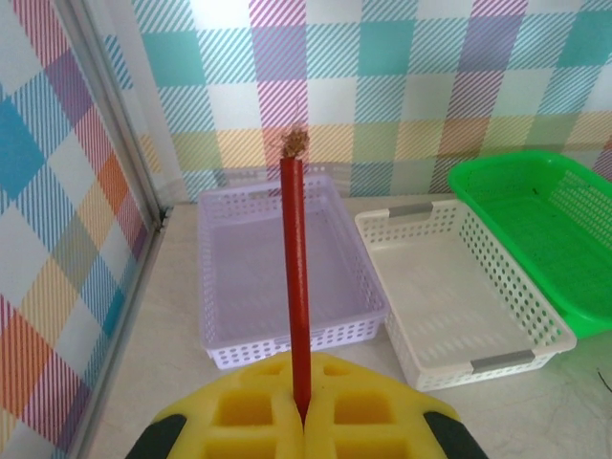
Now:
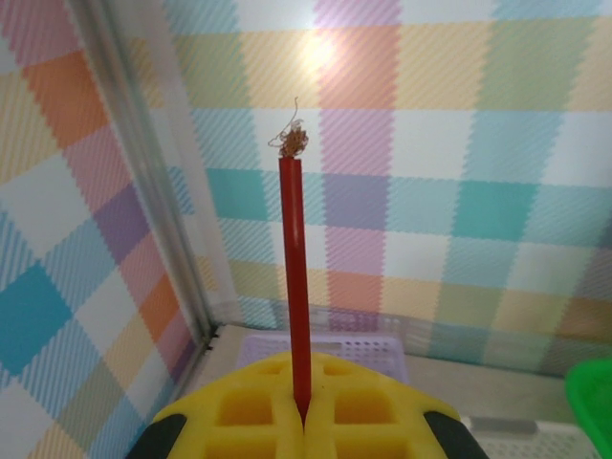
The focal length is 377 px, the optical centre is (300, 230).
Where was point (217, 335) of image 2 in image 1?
[167, 216]
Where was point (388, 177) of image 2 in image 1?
[305, 25]
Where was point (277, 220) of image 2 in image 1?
[214, 82]
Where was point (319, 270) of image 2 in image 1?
[255, 129]
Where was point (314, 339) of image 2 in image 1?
[259, 189]
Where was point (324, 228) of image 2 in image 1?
[256, 84]
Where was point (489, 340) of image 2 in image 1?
[393, 172]
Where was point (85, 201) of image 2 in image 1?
[35, 52]
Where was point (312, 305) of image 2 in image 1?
[252, 168]
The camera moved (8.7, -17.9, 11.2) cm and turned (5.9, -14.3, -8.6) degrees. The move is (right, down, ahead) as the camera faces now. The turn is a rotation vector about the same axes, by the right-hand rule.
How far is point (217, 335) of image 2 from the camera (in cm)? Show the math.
In image 1: (167, 216)
Lens distortion: small
Without the rotation = (167, 216) rotated by (-5.9, 14.3, 8.6) degrees = (266, 243)
Parallax in y = 243 - 335 = -92 px
Pixels from centre = 243 - 230 = 13 px
Depth = (focal length * move down - pixels from centre * move ahead) / parallax = (377 * (-17.9) - 13 * 11.2) / (-92) = (-6748.3 - 145.6) / (-92) = -6893.9 / (-92) = 74.9 cm
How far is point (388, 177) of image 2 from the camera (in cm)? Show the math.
In image 1: (305, 25)
Lens distortion: small
Without the rotation = (305, 25) rotated by (-5.9, 14.3, 8.6) degrees = (427, 75)
Parallax in y = 75 - 177 = -102 px
Pixels from centre = 75 - 230 = -155 px
Depth = (focal length * move down - pixels from centre * move ahead) / parallax = (377 * (-17.9) - (-155) * 11.2) / (-102) = (-6748.3 - (-1736)) / (-102) = -5012.3 / (-102) = 49.1 cm
